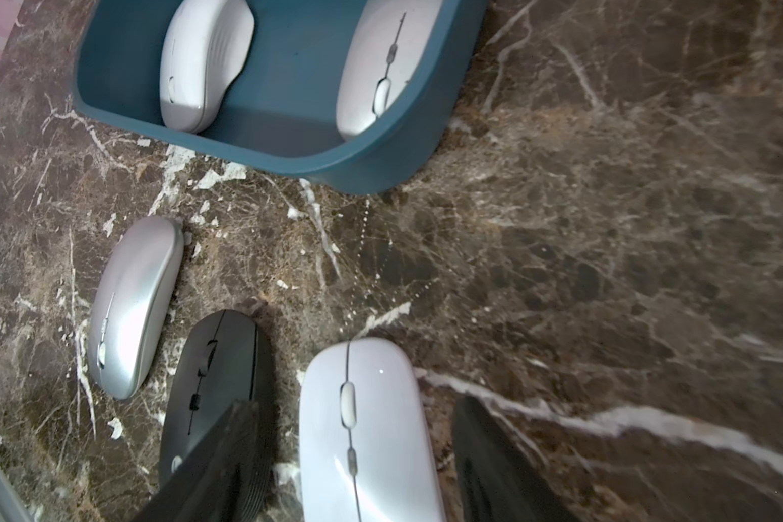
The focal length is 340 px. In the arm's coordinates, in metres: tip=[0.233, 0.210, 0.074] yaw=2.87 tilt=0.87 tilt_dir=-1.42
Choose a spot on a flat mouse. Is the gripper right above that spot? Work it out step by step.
Flat mouse: pixel (364, 445)
Spot straight below the gripper: (401, 396)
Offset right in the image ≈ -0.014 m
Offset up in the image ≈ -0.016 m
Image right, in the arm's axes = (cos(yaw), sin(yaw)) = (cos(2.87), sin(2.87)) = (-0.963, 0.268)
Image up, in the arm's axes = (-sin(yaw), cos(yaw)) = (-0.268, -0.963)
Move = offset right × image right + offset up × image up = -0.014 × (-0.963, 0.268) + (-0.016) × (-0.268, -0.963) = (0.018, 0.012) m
Goal = tip + move = (0.233, 0.210) + (0.018, 0.012) = (0.251, 0.222) m
Distance to move = √(0.018² + 0.012²) = 0.022 m
Lined up (within 0.02 m)? 0.022 ≥ 0.02, so no
